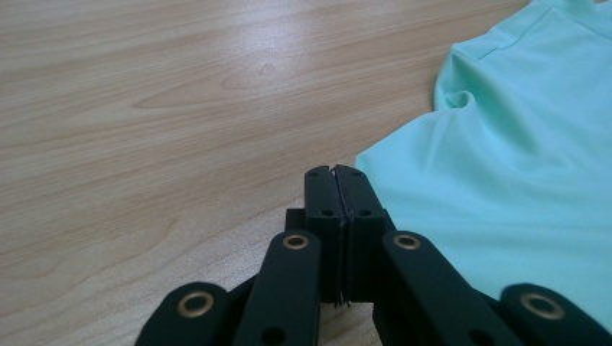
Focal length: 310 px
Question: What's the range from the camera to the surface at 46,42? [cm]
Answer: approximately 15.7cm

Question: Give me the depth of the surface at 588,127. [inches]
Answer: approximately 5.6in

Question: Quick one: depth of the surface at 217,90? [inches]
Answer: approximately 5.7in

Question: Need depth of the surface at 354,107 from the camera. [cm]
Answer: approximately 14.3cm

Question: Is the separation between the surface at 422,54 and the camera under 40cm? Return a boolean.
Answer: true

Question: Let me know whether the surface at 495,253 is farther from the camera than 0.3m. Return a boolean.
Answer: false

